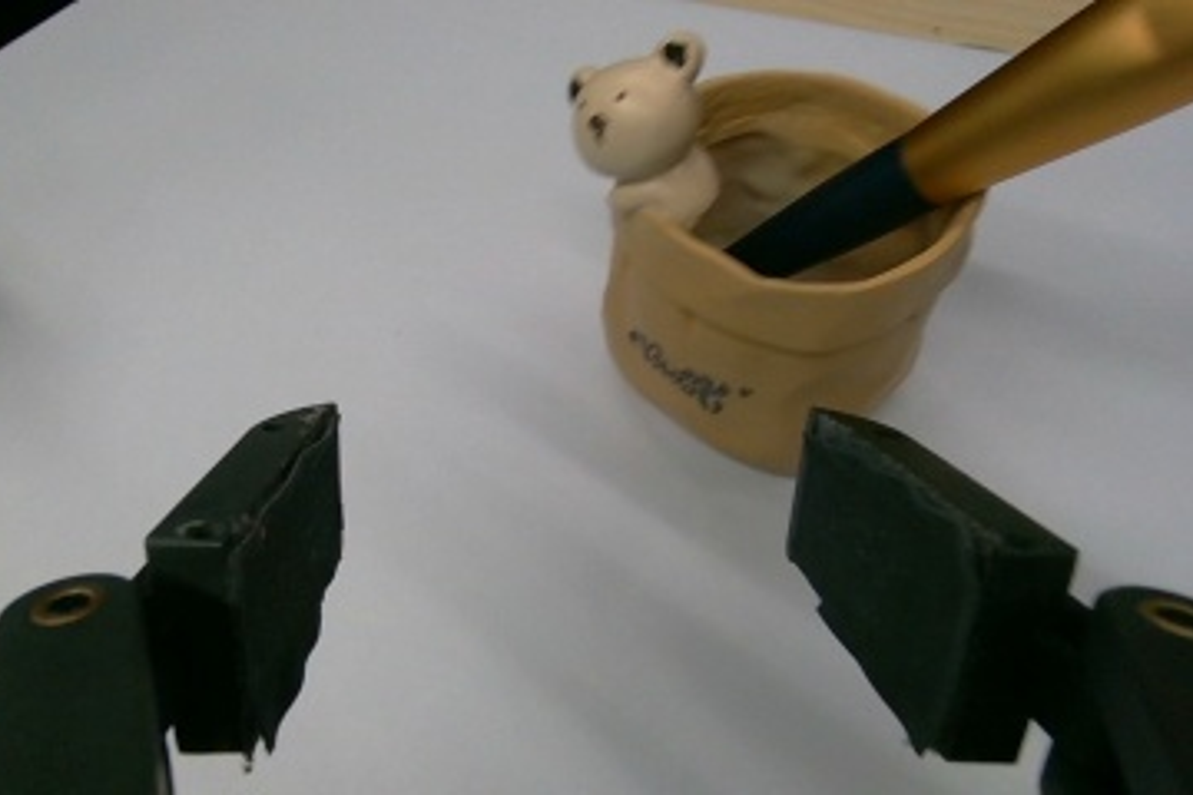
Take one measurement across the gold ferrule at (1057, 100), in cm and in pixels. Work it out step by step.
True size ~ 1.9 cm
Opposite edges: (1035, 45), (1077, 146)
Size in pixels = sqrt((1077 - 1035)**2 + (146 - 45)**2) = 109 px
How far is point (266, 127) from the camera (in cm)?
35.7
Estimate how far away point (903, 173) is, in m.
0.15
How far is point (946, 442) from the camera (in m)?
0.19
